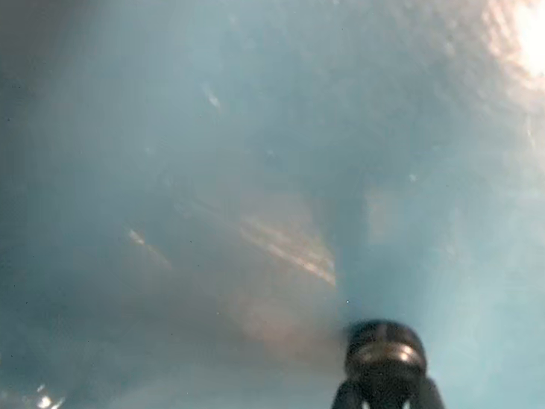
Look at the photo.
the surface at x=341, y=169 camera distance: 7.7 centimeters
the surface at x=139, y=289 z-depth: 10.0 centimeters
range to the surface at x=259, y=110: 7.3 centimeters
